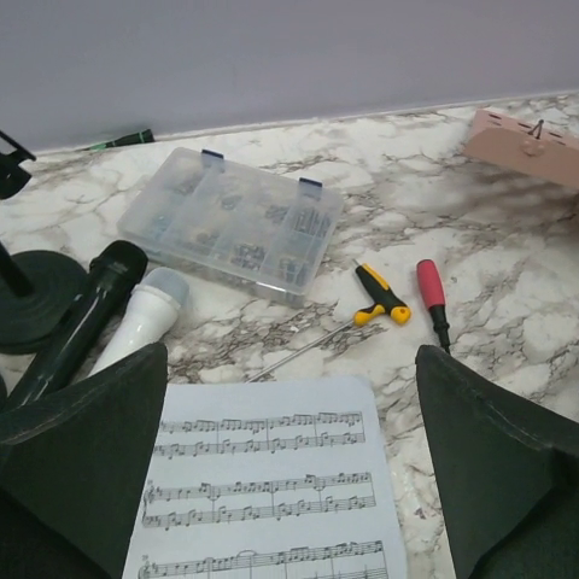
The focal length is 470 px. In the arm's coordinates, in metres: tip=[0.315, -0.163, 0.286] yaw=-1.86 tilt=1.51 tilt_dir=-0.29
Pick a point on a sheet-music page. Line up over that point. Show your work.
Sheet-music page: pixel (269, 485)
Going straight down, the gripper lands at: (275, 523)
Error right in the picture: about -0.006 m
Error up in the picture: about 0.028 m
Picture right, in the arm's axes = (cos(yaw), sin(yaw)) = (cos(-1.86), sin(-1.86)) = (-0.285, -0.958)
Picture up, in the arm's axes = (-sin(yaw), cos(yaw)) = (0.958, -0.285)
Move = error right * picture right + error up * picture up = -0.006 * (-0.285, -0.958) + 0.028 * (0.958, -0.285) = (0.029, -0.002) m
Target = tip + move = (0.315, -0.163) + (0.029, -0.002) = (0.344, -0.165) m
Distance to move = sqrt(0.029^2 + (-0.002)^2) = 0.029 m
Lined up before the move (within 0.02 m)? 0.029 >= 0.02, so no
